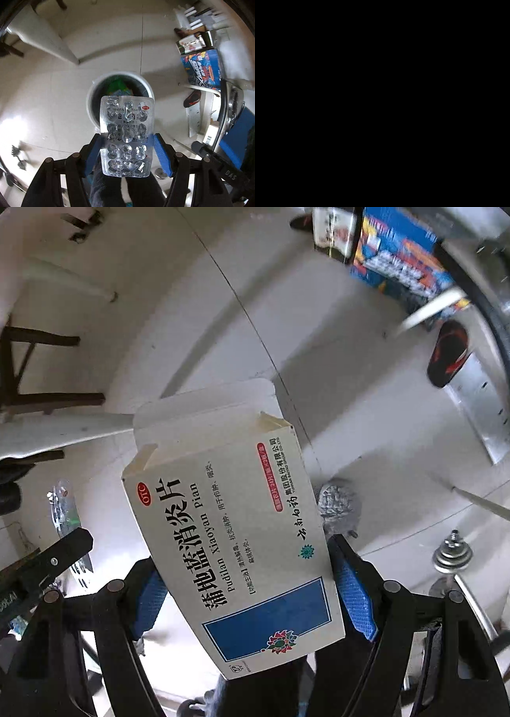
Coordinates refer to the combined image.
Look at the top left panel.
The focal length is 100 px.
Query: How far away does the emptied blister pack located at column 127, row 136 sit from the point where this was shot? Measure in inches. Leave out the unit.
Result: 4.0
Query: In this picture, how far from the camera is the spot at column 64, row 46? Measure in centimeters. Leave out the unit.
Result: 28.0
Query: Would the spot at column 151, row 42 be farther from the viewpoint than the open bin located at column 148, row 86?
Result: Yep.
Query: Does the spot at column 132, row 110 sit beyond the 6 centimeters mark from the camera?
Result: Yep.
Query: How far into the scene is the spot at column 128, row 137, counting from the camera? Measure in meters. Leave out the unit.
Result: 0.101
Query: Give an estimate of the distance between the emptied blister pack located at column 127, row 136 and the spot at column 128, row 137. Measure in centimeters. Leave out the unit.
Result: 0.1
